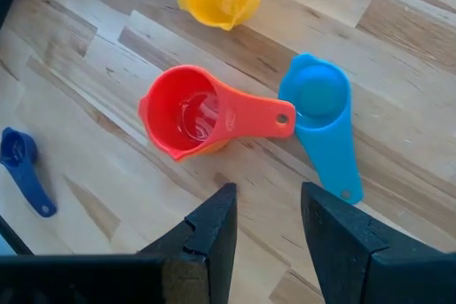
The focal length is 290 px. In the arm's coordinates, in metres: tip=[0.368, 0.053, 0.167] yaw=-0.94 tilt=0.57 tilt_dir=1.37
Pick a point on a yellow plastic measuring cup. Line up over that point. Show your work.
Yellow plastic measuring cup: pixel (220, 5)
Where the gripper would land: (328, 175)
Offset right in the image ≈ -0.111 m
Offset up in the image ≈ 0.181 m
Image right, in the arm's axes = (cos(yaw), sin(yaw)) = (cos(-0.94), sin(-0.94)) = (0.590, -0.808)
Image up, in the arm's axes = (-sin(yaw), cos(yaw)) = (0.808, 0.590)
Move = offset right × image right + offset up × image up = -0.111 × (0.590, -0.808) + 0.181 × (0.808, 0.590) = (0.081, 0.196) m
Target = tip + move = (0.368, 0.053) + (0.081, 0.196) = (0.449, 0.249) m
Length of the move = √(0.081² + 0.196²) = 0.212 m
Lined up before the move (within 0.02 m)? 0.212 ≥ 0.02, so no
